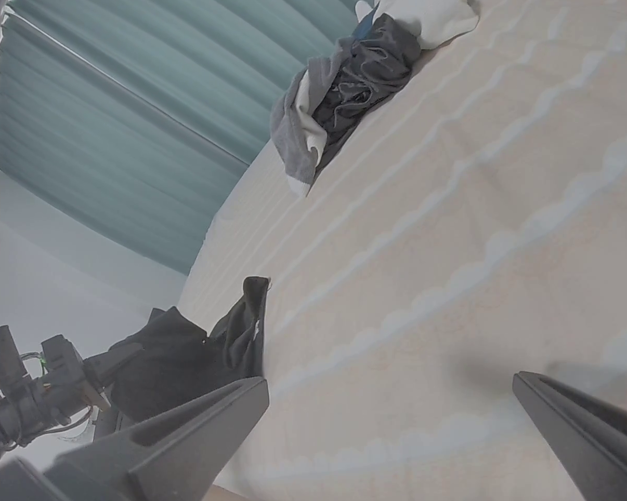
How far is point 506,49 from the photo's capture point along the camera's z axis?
0.183 metres

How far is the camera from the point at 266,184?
804 millimetres

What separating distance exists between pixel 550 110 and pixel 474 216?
0.313ft

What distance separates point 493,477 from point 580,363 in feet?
0.213

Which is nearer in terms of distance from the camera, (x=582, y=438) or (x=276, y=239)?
(x=582, y=438)

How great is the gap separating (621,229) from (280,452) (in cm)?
29.6

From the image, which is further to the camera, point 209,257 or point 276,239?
point 209,257

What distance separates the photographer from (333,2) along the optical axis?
3.761ft

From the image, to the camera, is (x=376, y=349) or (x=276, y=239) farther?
(x=276, y=239)

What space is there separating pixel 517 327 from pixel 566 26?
268 mm

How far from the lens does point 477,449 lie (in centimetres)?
9.1

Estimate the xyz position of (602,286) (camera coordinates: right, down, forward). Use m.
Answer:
(0.119, 0.016, 0.071)

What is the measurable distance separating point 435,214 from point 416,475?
0.169 meters

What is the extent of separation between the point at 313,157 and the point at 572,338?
40.5 centimetres

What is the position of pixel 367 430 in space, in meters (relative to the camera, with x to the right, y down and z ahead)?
(0.029, 0.115, 0.151)

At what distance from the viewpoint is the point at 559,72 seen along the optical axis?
121mm

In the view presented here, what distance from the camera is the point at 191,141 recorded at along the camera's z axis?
1.831 metres

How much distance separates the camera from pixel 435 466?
104mm

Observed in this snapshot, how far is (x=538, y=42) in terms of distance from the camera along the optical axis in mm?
147

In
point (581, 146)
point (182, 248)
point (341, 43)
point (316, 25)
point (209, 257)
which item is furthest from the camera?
point (182, 248)

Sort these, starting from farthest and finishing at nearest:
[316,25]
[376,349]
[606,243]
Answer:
[316,25]
[376,349]
[606,243]

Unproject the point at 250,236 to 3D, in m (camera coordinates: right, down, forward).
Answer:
(-0.151, -0.033, 0.654)

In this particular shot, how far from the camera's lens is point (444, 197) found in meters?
0.180
